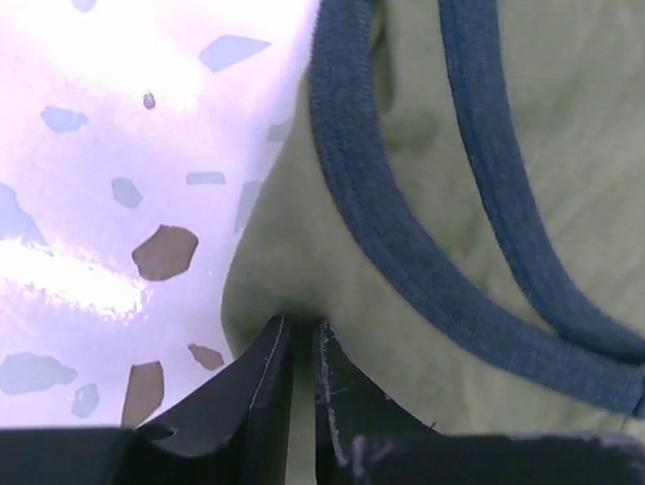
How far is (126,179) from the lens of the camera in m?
0.14

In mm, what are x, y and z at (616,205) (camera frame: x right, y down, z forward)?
(89, -11, 152)

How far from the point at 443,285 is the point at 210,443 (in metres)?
0.10

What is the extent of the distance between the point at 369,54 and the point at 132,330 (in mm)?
102

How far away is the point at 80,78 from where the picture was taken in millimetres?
133

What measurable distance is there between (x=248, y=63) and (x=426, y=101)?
1.92 inches

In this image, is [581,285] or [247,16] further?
[581,285]

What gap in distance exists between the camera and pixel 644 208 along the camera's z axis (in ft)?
0.50

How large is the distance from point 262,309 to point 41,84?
0.272 feet

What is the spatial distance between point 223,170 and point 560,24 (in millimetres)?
102

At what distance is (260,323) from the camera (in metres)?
0.15

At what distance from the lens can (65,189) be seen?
0.454 feet

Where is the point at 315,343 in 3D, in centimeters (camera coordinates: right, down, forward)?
(-0.2, 2.4, 12.1)

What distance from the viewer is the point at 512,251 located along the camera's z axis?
0.491 feet

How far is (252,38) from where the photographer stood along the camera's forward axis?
0.14 meters

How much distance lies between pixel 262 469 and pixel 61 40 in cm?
11.6

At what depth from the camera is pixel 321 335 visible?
126 mm

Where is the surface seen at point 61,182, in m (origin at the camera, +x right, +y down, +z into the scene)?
(-0.070, -0.016, 0.138)

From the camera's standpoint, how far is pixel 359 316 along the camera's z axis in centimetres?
14.6
